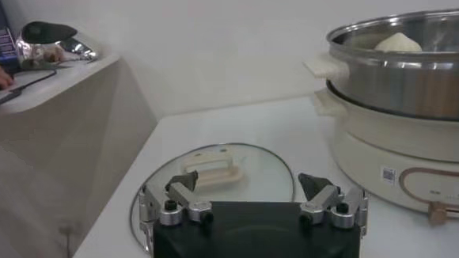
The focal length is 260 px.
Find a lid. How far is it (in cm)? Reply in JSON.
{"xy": [256, 184], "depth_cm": 45.7}
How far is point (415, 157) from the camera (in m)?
0.31
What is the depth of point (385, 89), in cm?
29.5
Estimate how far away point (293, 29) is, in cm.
68.1
